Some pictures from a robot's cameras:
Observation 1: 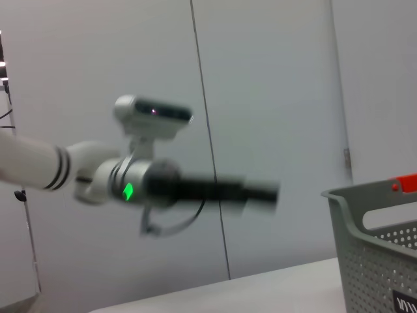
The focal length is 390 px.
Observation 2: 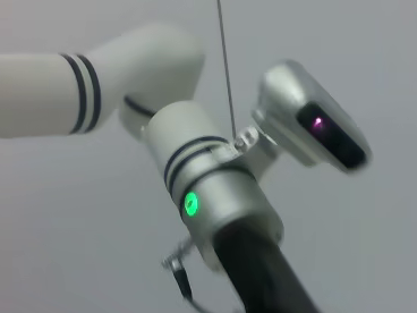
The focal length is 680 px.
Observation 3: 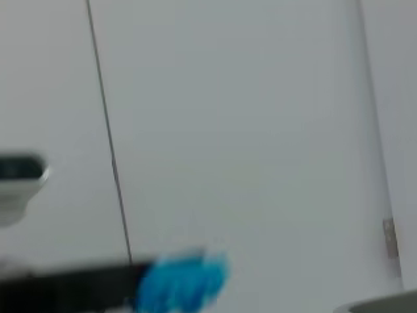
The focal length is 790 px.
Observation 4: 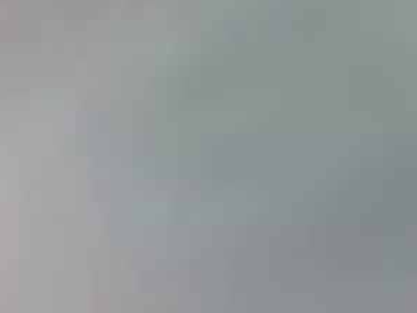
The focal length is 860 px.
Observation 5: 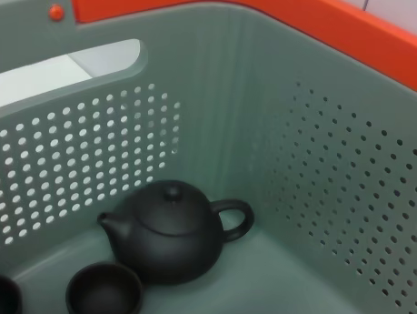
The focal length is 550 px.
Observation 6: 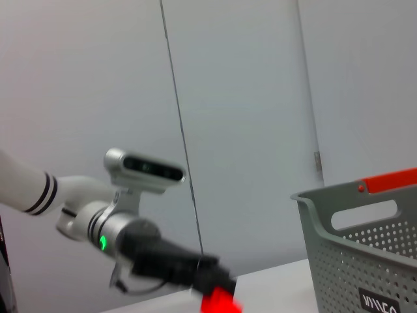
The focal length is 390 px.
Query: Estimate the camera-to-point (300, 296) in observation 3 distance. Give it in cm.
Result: 90.1
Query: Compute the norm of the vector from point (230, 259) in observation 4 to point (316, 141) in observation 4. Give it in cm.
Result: 6.2
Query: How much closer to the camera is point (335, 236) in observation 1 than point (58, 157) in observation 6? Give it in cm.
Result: 36.1
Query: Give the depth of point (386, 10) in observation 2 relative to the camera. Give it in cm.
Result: 88.2
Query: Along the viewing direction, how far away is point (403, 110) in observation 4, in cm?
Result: 36.0
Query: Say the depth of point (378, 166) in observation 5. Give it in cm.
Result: 32.5
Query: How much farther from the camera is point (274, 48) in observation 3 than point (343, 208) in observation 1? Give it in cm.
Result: 46.2
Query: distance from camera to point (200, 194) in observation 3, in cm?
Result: 89.1
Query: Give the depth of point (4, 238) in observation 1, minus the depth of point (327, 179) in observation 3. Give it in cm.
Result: 180.4
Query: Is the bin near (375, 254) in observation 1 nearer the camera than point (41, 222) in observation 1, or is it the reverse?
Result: bin near (375, 254) in observation 1
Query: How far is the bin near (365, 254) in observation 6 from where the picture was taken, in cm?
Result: 38.7
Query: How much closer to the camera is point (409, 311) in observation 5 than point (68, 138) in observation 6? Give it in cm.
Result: 50.2
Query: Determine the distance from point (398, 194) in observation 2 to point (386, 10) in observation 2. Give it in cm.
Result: 23.5
